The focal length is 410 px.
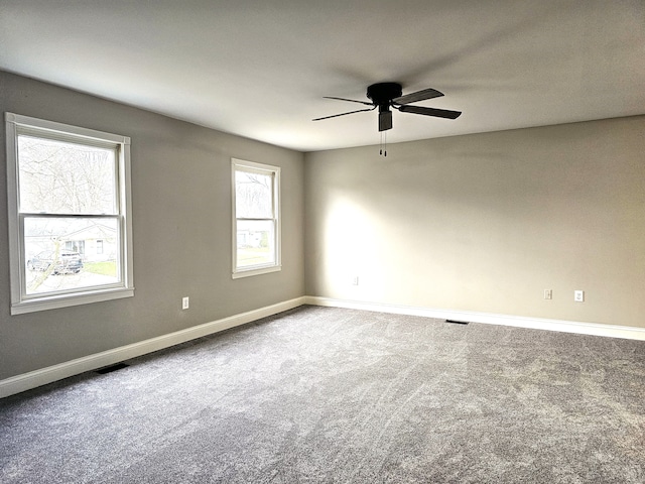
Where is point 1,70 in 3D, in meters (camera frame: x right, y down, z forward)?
(-2.34, -1.25, 2.96)

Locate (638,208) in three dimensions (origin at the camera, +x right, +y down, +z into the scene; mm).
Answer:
(3449, -369, 4434)

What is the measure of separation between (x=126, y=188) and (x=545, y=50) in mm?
3605

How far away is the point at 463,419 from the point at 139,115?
151 inches

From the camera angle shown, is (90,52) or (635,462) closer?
(635,462)

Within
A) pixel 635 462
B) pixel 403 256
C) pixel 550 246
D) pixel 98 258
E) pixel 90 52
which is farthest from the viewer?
pixel 403 256

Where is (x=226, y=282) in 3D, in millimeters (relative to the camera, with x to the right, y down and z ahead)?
(-1194, 506, 5039)

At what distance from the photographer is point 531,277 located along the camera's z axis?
4961 millimetres

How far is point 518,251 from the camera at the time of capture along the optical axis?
5.03 meters

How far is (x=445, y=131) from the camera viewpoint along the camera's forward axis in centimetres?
509

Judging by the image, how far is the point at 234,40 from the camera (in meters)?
2.52

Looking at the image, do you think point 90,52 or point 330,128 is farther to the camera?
point 330,128

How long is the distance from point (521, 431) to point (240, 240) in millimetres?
3877

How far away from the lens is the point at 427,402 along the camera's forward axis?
2.89 m

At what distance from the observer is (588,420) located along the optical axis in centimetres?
260

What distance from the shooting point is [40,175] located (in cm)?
326

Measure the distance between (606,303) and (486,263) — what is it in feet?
4.37

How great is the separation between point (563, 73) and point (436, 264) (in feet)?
9.59

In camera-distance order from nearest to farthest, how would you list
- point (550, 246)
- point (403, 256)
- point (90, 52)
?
point (90, 52) < point (550, 246) < point (403, 256)

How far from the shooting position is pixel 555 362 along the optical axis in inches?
146

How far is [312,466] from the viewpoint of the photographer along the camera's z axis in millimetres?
2123

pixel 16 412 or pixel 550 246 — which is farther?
pixel 550 246

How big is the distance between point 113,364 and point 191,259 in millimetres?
1340
